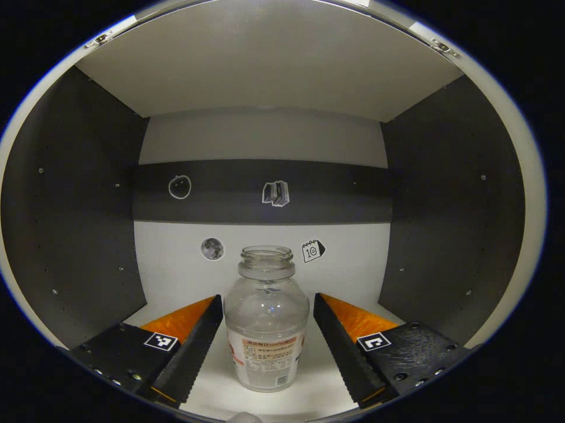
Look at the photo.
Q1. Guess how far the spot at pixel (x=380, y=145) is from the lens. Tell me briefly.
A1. 32.5 cm.

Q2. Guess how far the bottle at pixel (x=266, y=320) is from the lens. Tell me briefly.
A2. 10.7 cm.

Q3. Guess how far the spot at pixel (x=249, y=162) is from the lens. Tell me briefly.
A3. 28.9 cm.

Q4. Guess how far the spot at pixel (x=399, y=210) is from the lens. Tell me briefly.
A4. 30.0 cm.

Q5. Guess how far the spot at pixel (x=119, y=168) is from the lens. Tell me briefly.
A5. 21.1 cm.

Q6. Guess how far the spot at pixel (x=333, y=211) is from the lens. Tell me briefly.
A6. 31.0 cm.

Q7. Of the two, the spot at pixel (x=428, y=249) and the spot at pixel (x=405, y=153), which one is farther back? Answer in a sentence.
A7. The more distant is the spot at pixel (x=405, y=153).

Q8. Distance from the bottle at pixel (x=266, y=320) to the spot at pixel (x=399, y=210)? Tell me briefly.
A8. About 30.7 cm.

